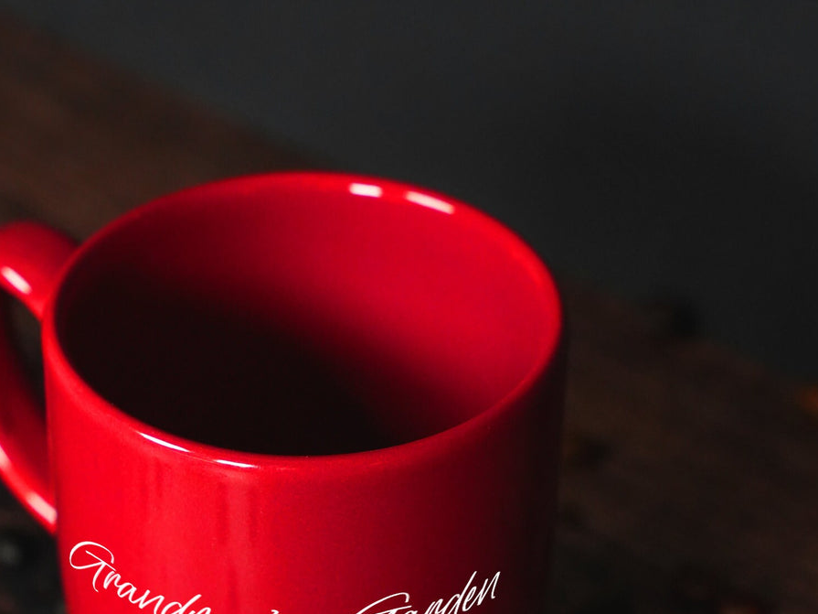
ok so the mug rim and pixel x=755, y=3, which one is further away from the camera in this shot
pixel x=755, y=3
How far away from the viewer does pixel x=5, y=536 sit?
45 cm
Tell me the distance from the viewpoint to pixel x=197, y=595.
33 cm
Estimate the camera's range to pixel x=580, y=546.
45 cm
